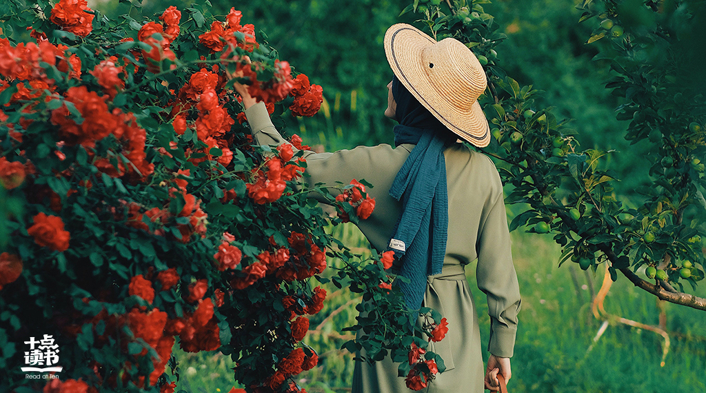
the dress sleeve at (498, 278) tip-to-tip length (m) = 0.55
the straw hat at (441, 80) z-depth (m) = 2.47
the straw hat at (441, 80) end-to-end length (m) = 0.44
estimated 3D distance, the dress sleeve at (498, 278) to the olive green dress at (461, 250) (m) = 0.14
